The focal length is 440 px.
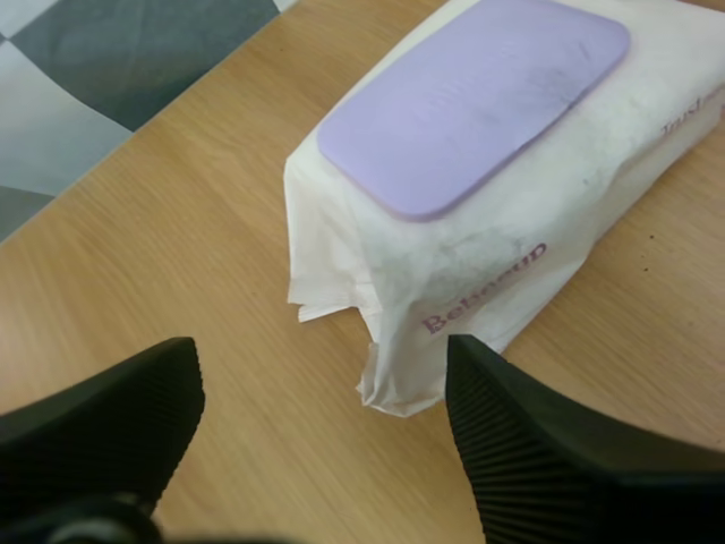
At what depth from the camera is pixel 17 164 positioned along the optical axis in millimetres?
311

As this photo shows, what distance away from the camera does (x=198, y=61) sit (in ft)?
1.079

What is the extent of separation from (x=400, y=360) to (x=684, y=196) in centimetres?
15.7

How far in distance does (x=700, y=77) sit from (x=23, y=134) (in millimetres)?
385

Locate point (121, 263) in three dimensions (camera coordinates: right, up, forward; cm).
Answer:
(-15.5, 0.4, 27.3)

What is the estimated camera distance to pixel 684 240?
0.636ft

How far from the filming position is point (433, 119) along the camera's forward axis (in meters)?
0.156

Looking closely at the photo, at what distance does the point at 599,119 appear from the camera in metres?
0.149

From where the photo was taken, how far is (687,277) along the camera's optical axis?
0.614 feet

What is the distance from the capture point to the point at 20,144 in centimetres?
30.4

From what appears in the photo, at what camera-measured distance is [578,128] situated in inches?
5.84

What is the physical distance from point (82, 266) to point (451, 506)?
26.0 centimetres

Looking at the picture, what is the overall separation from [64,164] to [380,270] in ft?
0.994

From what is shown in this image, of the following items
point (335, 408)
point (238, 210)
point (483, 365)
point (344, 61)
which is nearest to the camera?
point (483, 365)

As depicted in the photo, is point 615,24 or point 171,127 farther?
point 171,127

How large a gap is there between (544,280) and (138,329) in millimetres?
216

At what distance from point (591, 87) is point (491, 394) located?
0.121 metres

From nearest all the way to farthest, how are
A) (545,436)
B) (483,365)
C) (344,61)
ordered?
(545,436) < (483,365) < (344,61)

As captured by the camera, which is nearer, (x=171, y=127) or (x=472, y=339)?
(x=472, y=339)

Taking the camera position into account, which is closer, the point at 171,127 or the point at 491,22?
the point at 491,22

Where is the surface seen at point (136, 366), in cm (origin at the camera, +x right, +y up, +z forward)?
(-4.9, -2.0, 9.2)

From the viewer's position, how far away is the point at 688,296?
0.184 m

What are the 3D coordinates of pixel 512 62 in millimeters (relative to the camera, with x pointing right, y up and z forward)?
(52, 77, 161)
